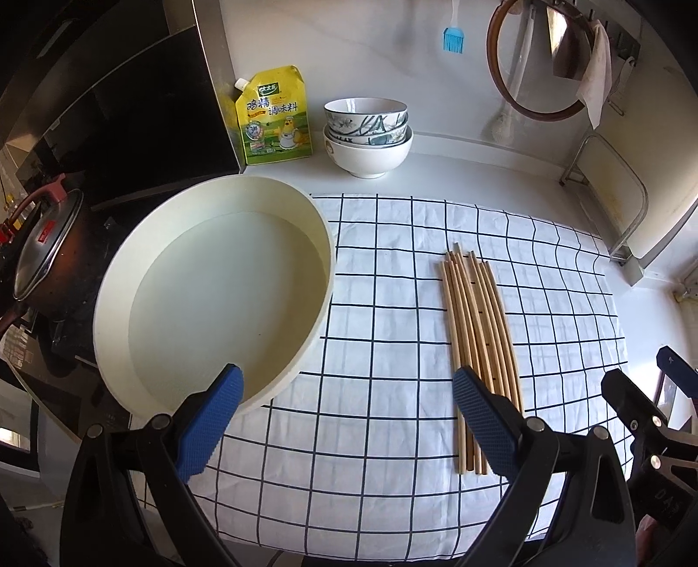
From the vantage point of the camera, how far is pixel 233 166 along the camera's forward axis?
1.334 ft

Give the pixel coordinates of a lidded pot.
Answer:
[44,257]

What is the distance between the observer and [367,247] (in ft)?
1.07

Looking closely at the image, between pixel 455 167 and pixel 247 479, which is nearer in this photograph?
pixel 247 479

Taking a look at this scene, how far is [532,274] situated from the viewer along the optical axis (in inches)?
12.02

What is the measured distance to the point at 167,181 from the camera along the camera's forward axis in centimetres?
41.8

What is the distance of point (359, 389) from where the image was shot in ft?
0.80

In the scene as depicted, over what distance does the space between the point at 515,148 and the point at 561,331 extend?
1.191 ft

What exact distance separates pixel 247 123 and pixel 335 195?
0.23 meters

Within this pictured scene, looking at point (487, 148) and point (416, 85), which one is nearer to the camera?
point (416, 85)

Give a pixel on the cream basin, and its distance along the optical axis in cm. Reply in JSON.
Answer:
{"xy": [210, 301], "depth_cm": 26.7}

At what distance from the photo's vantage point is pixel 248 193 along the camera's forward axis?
306mm

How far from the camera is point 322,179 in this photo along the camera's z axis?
406mm

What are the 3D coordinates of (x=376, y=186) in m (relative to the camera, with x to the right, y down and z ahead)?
(0.043, -0.166, 0.392)

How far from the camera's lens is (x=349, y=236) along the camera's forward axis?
33.4cm

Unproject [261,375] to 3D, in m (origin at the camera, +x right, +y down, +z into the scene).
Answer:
(-0.080, 0.076, 0.227)

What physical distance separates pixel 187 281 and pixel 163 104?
0.31 m

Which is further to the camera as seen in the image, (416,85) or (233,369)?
(416,85)

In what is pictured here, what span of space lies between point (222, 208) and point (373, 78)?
315 mm
